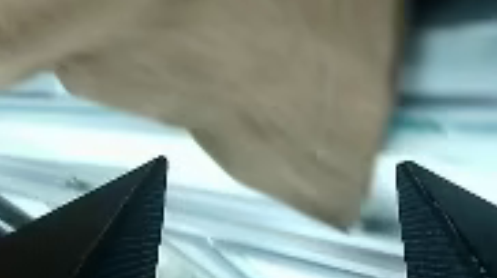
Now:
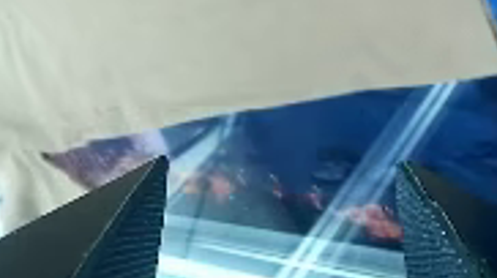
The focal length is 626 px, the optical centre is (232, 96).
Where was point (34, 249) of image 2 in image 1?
on the gripper
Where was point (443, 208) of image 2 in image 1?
on the gripper
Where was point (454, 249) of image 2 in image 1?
on the gripper
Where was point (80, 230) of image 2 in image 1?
on the gripper
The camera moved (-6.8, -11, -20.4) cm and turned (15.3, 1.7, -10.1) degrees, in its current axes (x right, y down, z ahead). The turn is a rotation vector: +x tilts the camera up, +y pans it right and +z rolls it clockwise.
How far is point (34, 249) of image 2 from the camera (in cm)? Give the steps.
Same point in image 1: it moves with the camera, so can't triangulate
Estimated depth ~ 11.8 cm
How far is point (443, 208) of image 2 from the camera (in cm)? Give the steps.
Same point in image 1: it moves with the camera, so can't triangulate
Estimated depth ~ 14.7 cm
